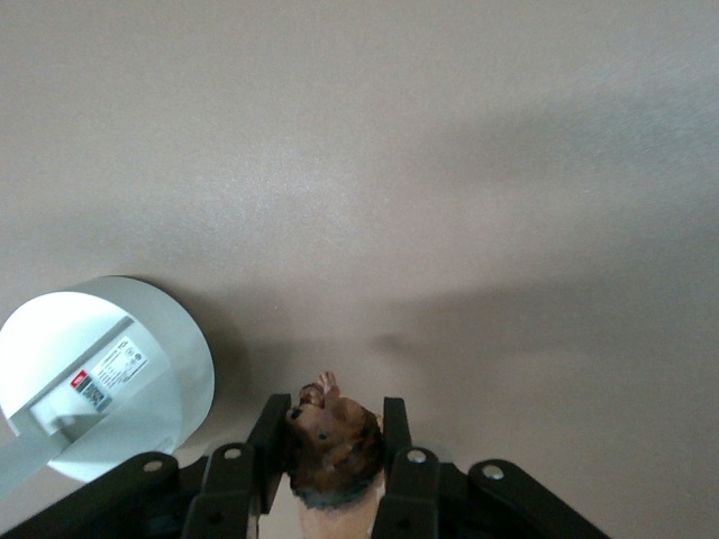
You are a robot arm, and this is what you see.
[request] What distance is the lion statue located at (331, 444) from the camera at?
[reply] About 13.4 cm
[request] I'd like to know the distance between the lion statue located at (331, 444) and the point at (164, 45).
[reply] About 21.6 cm
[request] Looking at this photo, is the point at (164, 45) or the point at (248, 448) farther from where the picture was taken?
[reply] The point at (164, 45)
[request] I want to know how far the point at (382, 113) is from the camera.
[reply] About 21.7 cm
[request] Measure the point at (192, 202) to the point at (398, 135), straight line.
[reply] About 11.8 cm
